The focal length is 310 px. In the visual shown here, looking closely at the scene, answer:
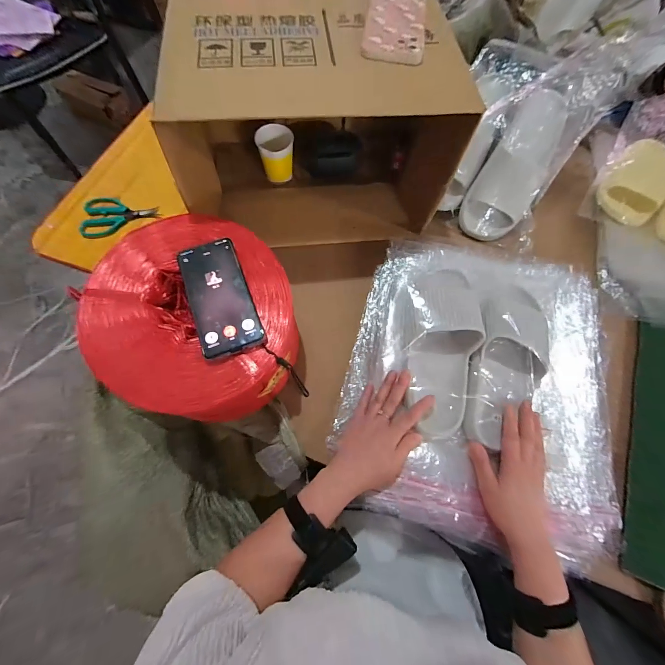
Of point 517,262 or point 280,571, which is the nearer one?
point 280,571

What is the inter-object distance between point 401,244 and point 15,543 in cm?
149.4

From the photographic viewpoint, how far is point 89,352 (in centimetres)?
37.1

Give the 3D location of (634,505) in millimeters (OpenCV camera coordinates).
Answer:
(530, 303, 543)

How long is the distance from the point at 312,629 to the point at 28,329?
1.679 m

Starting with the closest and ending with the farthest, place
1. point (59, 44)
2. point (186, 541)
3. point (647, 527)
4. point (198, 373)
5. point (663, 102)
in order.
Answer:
point (198, 373) < point (186, 541) < point (647, 527) < point (663, 102) < point (59, 44)

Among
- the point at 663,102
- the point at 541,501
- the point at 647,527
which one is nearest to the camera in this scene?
the point at 541,501

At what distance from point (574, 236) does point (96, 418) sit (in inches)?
38.58

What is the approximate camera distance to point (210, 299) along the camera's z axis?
1.306ft

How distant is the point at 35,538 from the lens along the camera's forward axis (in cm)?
100.8

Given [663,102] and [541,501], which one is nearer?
[541,501]

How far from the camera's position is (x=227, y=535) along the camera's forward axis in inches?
19.31

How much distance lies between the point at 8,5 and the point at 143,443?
6.635ft

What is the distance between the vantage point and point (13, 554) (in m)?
1.000

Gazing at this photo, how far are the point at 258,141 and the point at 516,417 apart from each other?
634 mm

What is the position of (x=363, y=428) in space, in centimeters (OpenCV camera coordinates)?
(4.5, 13.8, 44.8)

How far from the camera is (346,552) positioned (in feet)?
1.294

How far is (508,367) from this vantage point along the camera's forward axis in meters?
0.456

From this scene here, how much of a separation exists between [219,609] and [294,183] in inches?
27.43

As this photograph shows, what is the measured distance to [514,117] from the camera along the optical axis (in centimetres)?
53.7

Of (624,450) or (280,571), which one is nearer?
(280,571)

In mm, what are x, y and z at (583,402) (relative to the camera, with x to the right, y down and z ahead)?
(381, 107, 470)

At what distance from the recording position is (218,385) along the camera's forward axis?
1.207 feet
